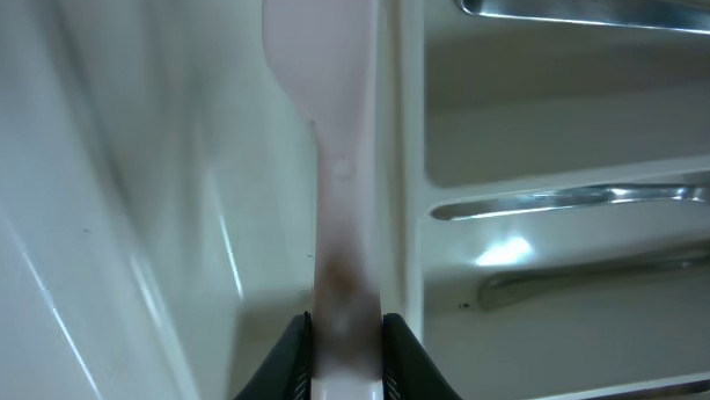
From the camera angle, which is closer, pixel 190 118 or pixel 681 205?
pixel 190 118

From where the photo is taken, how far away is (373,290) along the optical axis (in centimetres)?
9.2

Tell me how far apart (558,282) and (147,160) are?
0.198 metres

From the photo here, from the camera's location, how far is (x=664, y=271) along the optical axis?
0.637 feet

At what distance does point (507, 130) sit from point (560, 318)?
10.0 centimetres

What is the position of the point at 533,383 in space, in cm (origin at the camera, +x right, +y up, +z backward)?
(8.0, -8.2, -16.8)

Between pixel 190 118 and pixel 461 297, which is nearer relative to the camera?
pixel 190 118

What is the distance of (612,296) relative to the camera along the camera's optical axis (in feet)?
0.620

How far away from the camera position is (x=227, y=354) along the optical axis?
0.613 ft

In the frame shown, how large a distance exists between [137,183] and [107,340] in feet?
0.278

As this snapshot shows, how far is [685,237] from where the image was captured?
7.43 inches

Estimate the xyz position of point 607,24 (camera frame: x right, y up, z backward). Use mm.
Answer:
(94, 65, -140)

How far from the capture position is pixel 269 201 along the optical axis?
156 mm

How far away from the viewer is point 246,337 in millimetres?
184

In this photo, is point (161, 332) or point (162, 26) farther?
point (161, 332)

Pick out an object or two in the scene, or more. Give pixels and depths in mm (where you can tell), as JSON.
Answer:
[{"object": "white divider wall", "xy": [402, 167]}, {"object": "pale plastic utensil", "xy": [344, 167], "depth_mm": 85}]

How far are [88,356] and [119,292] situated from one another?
43mm

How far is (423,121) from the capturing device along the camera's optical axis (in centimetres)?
14.7
